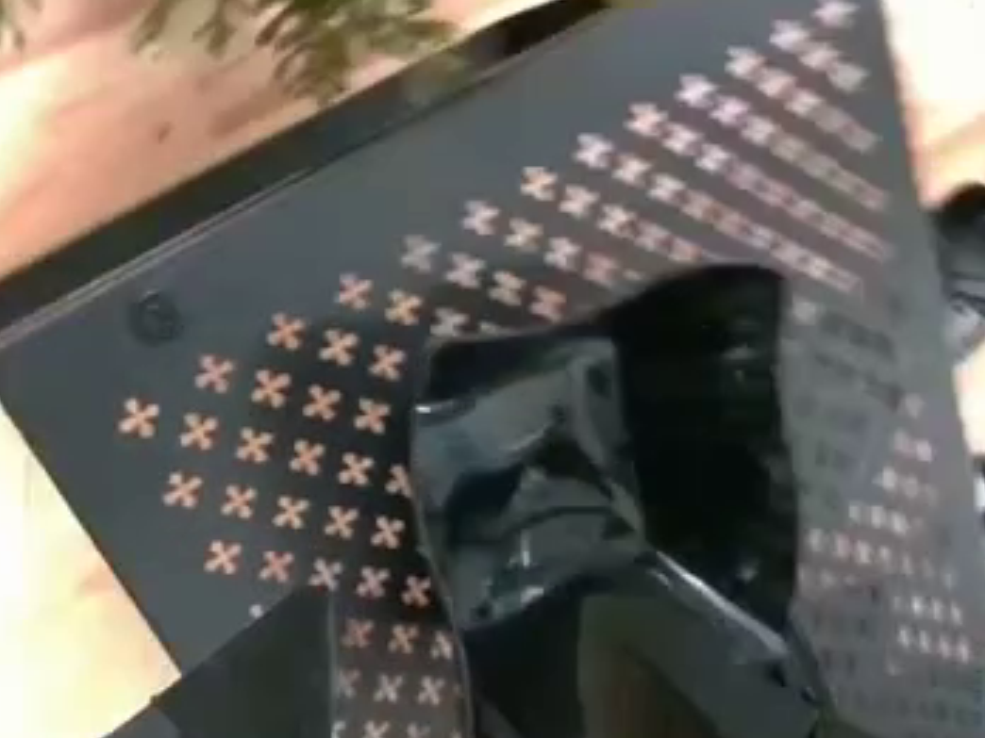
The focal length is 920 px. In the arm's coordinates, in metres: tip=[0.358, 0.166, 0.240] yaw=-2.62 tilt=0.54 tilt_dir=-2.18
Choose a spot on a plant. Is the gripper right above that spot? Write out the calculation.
Plant: pixel (338, 15)
Spot straight below the gripper: (251, 534)
Error right in the picture ≈ 0.027 m
Error up in the picture ≈ 0.105 m
Picture right, in the arm's axes = (cos(yaw), sin(yaw)) = (cos(-2.62), sin(-2.62)) = (-0.867, -0.498)
Picture up, in the arm's axes = (-sin(yaw), cos(yaw)) = (0.498, -0.867)
Move = error right * picture right + error up * picture up = 0.027 * (-0.867, -0.498) + 0.105 * (0.498, -0.867) = (0.029, -0.104) m
Goal = tip + move = (0.358, 0.166) + (0.029, -0.104) = (0.387, 0.062) m
Length of the move = sqrt(0.029^2 + (-0.104)^2) = 0.108 m
Lined up (within 0.02 m)? 0.108 >= 0.02, so no
